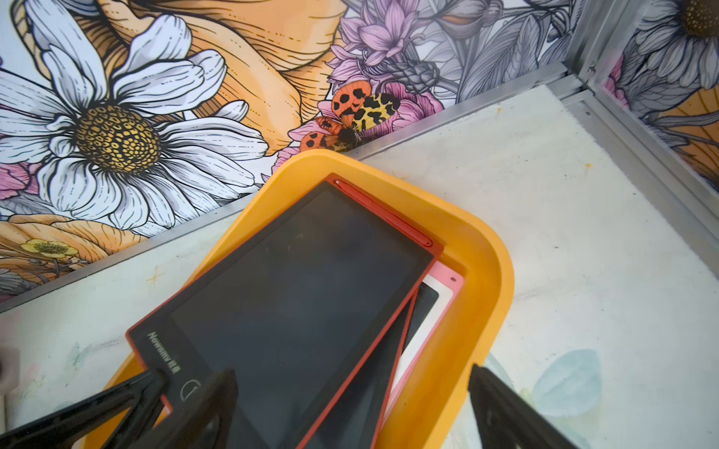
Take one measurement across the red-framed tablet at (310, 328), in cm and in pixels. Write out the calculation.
True size ≈ 15.1 cm
Edges: (218, 262), (361, 365)
Apparent size = √((361 − 218)² + (365 − 262)²) = 176 px
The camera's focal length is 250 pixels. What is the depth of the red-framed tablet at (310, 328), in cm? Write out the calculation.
Distance from the camera = focal length × true size / apparent size = 250 × 15.1 / 176 = 21.4 cm
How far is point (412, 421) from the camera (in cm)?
19.0
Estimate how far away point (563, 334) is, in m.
0.210
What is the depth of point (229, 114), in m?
0.305
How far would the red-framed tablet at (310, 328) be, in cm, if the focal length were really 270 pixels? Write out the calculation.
Distance from the camera = focal length × true size / apparent size = 270 × 15.1 / 176 = 23.2 cm
